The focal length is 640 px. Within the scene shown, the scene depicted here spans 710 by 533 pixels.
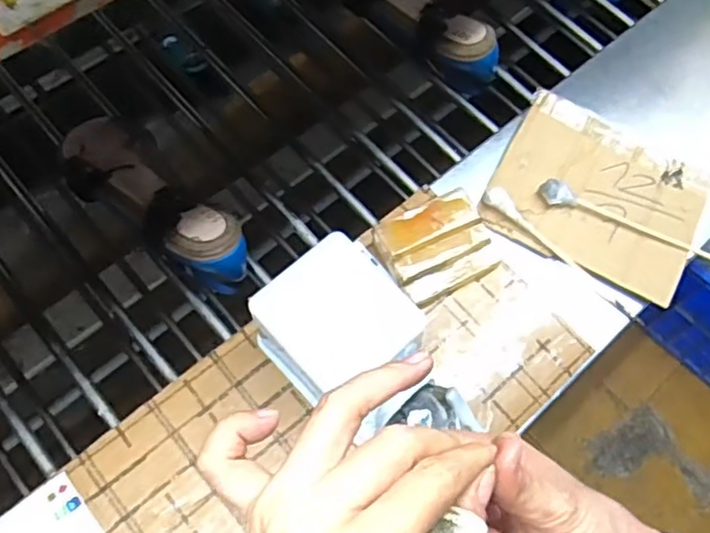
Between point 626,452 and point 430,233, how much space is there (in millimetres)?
1012

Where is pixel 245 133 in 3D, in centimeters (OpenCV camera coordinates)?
(-18.6, -22.7, 110.1)

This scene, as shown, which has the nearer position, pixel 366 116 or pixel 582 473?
pixel 366 116

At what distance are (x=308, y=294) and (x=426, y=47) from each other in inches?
15.51

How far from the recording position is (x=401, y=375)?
24.6 cm

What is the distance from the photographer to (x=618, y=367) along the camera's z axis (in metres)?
1.413

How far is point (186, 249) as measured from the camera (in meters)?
0.605

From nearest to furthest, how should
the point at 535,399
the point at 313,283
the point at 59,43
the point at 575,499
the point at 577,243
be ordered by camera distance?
the point at 575,499 → the point at 313,283 → the point at 535,399 → the point at 577,243 → the point at 59,43

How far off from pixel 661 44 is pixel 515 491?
68.8cm

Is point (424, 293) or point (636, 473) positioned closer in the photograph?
point (424, 293)

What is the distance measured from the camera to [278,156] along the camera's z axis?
1119mm

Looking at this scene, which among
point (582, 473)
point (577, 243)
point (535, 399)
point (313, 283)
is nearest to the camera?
point (313, 283)

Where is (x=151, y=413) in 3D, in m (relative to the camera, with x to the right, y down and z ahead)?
(-0.176, 0.128, 0.566)

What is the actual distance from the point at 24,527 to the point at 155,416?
0.414ft

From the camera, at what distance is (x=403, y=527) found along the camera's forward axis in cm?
19.4

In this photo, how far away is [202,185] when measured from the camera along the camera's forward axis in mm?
1338

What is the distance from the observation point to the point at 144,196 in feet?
2.093

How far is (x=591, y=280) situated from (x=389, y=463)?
1.499ft

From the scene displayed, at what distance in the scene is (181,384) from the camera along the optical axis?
57.6 centimetres

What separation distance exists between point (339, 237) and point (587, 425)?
104.0 centimetres

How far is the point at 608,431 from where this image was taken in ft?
4.433

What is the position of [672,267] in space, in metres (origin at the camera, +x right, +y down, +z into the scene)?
(0.316, 0.001, 0.614)

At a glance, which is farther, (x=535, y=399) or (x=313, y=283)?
(x=535, y=399)
